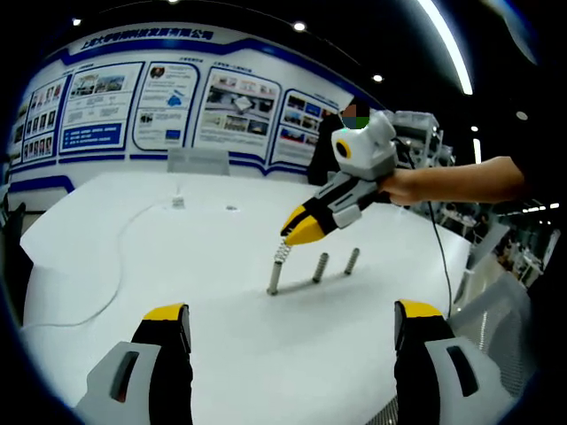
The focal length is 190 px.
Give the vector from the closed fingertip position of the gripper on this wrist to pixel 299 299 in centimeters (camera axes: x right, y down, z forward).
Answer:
(1.2, 6.8, 15.1)

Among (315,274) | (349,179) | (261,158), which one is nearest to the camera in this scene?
(349,179)

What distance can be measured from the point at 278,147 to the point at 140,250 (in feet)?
7.64

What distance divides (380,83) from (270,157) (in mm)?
2827

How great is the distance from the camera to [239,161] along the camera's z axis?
2.20m

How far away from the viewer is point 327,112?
8.134 feet

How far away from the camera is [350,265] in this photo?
35.5cm

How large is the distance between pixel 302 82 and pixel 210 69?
1.25 m

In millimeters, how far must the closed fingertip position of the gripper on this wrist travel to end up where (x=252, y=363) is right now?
111

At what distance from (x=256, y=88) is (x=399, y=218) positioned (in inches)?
82.88

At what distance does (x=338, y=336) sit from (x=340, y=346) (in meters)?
0.02

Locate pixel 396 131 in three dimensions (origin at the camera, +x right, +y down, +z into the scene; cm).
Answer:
(165.2, -131.4, 232.7)

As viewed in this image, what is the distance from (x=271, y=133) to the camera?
224.1cm

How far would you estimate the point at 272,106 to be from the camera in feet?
6.86

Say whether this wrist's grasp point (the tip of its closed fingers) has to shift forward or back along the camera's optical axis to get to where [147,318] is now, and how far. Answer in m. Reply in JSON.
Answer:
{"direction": "back", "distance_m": 0.051}

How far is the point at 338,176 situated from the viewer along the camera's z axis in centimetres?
26.6

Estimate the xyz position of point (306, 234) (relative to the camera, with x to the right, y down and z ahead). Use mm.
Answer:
(21, 21, 223)

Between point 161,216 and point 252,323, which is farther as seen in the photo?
point 161,216

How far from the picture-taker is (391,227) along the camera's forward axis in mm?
793

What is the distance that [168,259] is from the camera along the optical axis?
270 millimetres

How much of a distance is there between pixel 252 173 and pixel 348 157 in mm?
2258

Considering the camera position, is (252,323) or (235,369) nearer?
(235,369)

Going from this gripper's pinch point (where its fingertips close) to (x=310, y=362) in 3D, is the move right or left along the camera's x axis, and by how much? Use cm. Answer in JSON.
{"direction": "right", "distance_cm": 2.1}

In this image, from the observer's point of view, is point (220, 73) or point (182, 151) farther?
point (220, 73)

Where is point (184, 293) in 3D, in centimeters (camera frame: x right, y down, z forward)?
(-14.6, 10.7, 21.8)

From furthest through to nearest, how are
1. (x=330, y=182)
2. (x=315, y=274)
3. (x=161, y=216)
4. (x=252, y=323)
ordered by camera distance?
1. (x=161, y=216)
2. (x=315, y=274)
3. (x=330, y=182)
4. (x=252, y=323)

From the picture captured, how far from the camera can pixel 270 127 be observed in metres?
2.20
